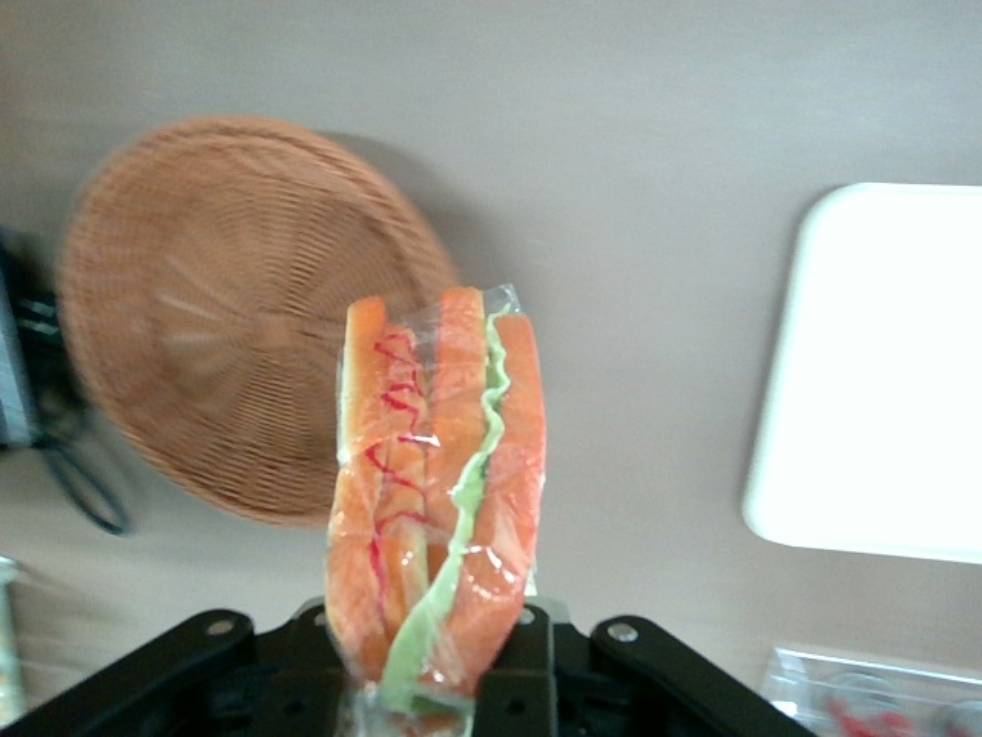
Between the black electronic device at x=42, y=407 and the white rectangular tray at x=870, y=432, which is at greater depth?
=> That's the black electronic device.
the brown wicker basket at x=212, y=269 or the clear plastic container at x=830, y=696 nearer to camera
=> That's the brown wicker basket.
